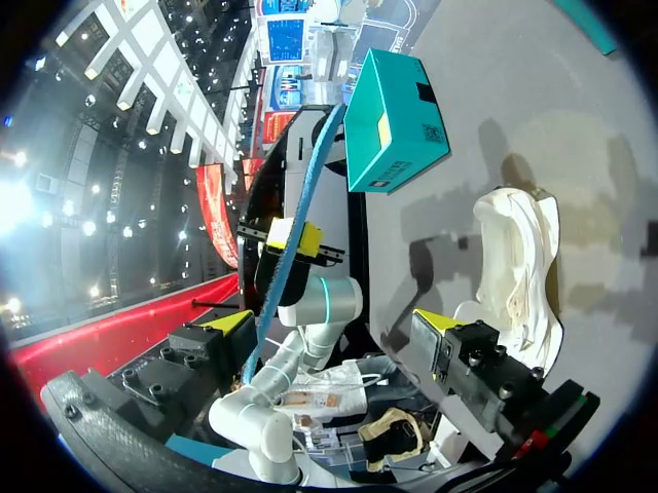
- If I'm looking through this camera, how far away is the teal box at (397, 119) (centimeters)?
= 36.7
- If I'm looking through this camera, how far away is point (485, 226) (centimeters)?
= 21.4
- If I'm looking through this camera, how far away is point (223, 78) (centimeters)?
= 545.9
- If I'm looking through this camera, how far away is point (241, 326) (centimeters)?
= 9.0
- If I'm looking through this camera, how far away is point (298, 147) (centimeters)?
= 267.4
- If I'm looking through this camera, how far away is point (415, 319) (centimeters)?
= 10.0
